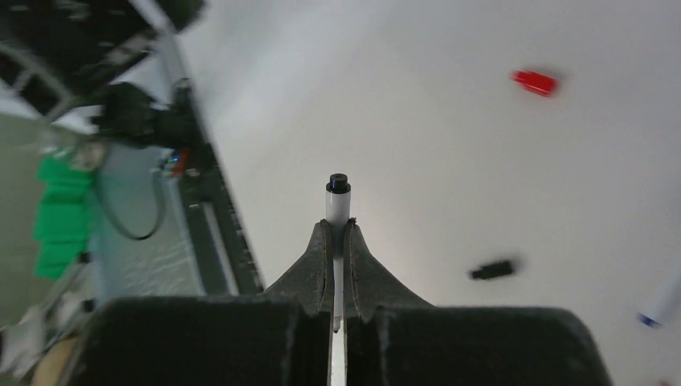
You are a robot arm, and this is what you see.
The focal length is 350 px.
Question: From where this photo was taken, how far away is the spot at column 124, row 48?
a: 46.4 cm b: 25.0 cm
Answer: b

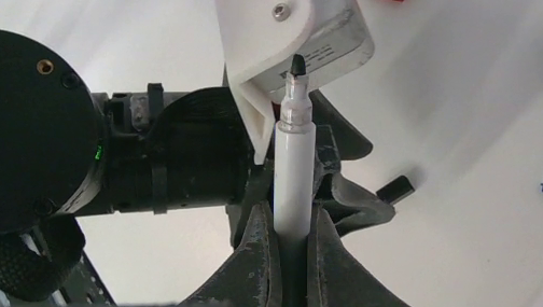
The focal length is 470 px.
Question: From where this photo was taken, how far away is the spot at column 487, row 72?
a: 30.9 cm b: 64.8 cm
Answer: a

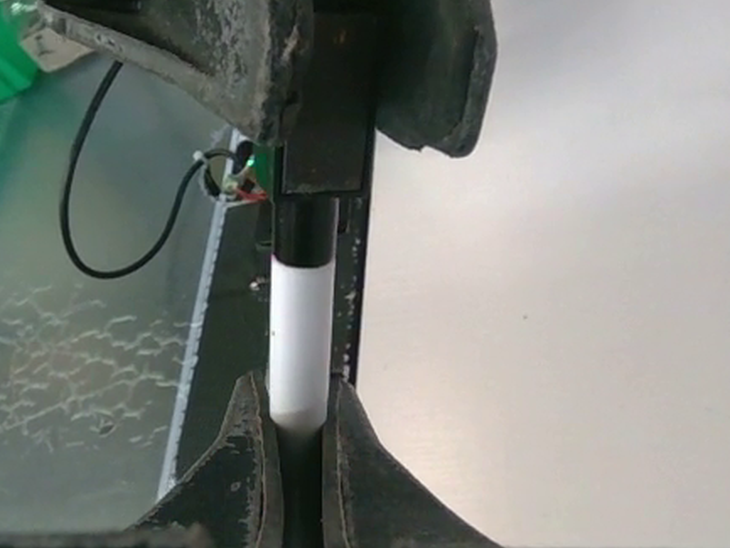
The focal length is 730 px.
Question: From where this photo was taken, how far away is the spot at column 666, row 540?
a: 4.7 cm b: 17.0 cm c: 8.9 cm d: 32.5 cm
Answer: d

